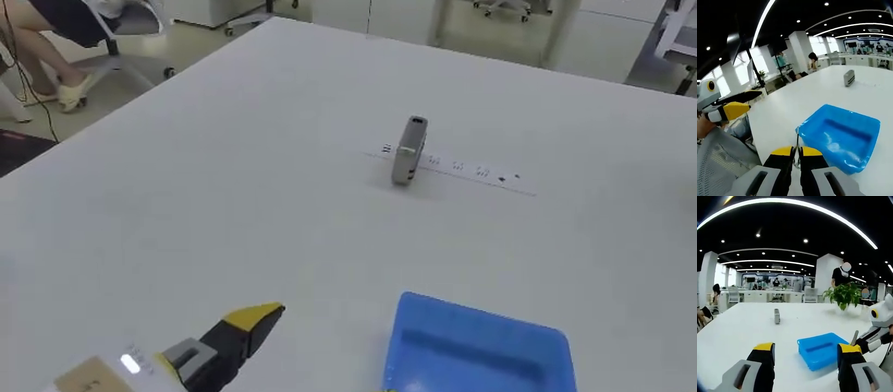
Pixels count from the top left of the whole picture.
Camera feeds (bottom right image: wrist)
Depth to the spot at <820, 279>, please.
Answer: 3.518 m
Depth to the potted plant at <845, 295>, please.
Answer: 0.632 m
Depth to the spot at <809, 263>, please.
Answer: 5.241 m
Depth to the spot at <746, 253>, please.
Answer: 3.763 m
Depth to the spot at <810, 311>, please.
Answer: 0.832 m
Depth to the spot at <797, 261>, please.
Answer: 5.202 m
